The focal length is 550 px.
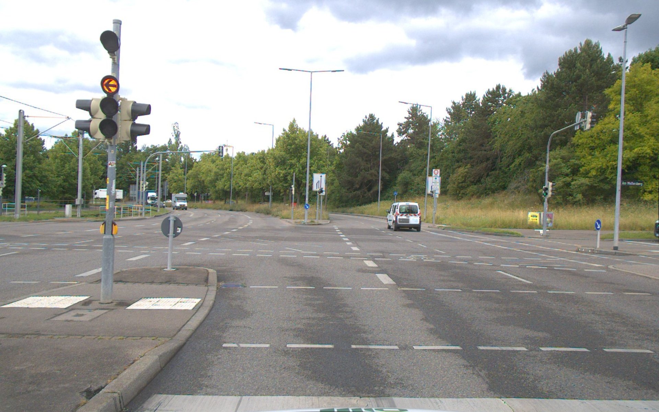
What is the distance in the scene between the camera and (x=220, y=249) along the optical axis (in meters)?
18.0

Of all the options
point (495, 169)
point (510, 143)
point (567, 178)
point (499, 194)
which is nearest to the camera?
point (567, 178)

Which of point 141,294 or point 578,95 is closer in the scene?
point 141,294

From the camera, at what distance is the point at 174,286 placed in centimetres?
977

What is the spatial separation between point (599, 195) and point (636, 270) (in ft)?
127

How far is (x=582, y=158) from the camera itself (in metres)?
48.6

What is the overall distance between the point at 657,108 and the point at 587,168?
6915mm

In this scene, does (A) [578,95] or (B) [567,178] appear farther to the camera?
(A) [578,95]

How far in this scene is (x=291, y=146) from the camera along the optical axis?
6277cm

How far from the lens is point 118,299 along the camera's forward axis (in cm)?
834

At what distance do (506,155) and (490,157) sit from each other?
419cm

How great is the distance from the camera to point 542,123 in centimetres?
5464

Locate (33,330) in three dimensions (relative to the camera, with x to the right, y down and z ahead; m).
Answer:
(-3.41, 1.38, 6.27)

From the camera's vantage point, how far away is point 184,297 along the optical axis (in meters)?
8.56

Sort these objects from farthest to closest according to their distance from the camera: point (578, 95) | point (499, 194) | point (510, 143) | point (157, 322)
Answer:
point (499, 194), point (510, 143), point (578, 95), point (157, 322)

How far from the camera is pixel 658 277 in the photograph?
1257cm

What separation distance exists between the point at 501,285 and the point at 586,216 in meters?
31.0

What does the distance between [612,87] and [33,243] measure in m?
48.2

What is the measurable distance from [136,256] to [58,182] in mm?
62787

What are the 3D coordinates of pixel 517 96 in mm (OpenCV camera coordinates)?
(22525, -12485, 68537)

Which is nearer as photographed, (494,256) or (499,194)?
(494,256)

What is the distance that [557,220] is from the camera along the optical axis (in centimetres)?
3838

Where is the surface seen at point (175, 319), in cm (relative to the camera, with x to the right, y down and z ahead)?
(-201, 141, 701)
